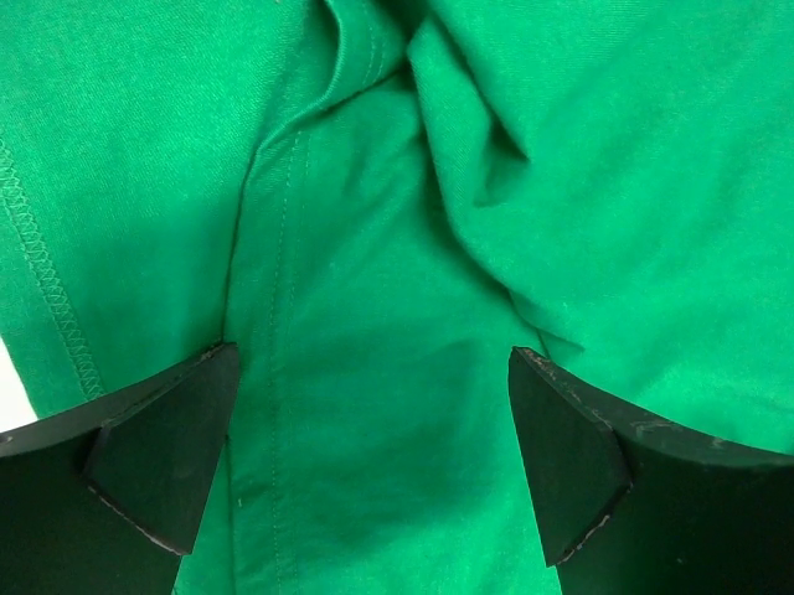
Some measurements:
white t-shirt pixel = not in view
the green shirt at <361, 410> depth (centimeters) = 16.2
